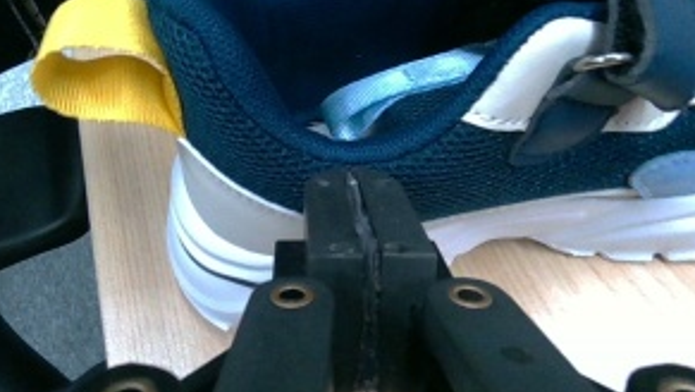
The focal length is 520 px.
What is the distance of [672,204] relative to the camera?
0.145 metres

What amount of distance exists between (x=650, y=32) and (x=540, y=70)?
0.065 feet

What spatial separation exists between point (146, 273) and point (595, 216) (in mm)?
149

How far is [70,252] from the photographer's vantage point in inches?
38.71

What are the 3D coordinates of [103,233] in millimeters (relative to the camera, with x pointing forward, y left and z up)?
(199, 97, -15)

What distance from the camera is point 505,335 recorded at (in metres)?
0.063

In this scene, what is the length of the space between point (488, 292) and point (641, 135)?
0.081 m

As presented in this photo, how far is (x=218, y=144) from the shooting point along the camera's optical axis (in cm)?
12.0

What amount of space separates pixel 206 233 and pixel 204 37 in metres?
0.057

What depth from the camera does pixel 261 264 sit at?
13.9cm

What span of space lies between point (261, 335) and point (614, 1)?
0.301ft

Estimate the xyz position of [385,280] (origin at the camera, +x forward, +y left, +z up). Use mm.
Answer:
(74, -5, -12)

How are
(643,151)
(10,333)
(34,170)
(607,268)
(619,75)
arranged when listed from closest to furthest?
(619,75) < (643,151) < (607,268) < (34,170) < (10,333)

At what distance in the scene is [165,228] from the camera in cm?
19.5

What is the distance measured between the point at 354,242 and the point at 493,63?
57 mm

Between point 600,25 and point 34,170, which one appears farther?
point 34,170

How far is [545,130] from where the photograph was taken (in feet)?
0.393

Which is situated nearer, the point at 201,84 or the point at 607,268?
the point at 201,84

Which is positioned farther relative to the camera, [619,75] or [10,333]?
[10,333]

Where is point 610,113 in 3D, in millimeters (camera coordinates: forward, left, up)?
(122, -59, 19)

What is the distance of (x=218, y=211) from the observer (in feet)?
0.436

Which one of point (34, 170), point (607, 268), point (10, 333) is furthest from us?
point (10, 333)

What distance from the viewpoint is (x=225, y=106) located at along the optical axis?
4.49 inches
